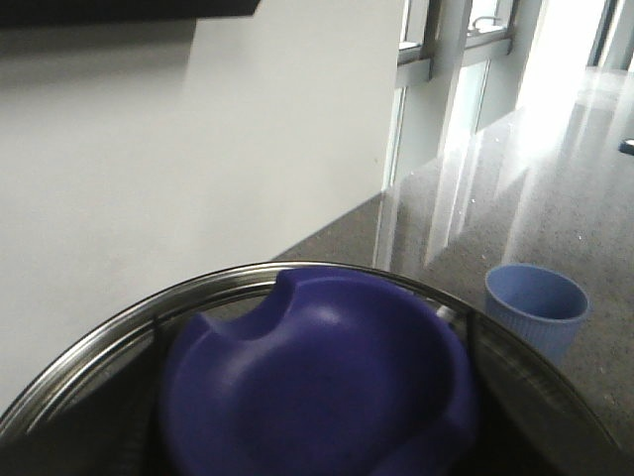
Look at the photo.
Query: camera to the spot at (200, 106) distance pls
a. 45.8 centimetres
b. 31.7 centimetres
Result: a
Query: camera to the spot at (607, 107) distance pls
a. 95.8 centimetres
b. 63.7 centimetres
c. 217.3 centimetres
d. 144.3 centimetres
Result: d
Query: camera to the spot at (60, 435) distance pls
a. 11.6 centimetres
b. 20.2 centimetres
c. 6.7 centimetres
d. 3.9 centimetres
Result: c
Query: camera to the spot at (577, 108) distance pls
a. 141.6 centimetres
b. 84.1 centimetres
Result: a
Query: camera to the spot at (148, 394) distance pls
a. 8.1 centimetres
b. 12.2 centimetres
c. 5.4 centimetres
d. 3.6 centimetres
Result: a
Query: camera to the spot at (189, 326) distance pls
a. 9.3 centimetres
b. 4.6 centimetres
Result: a
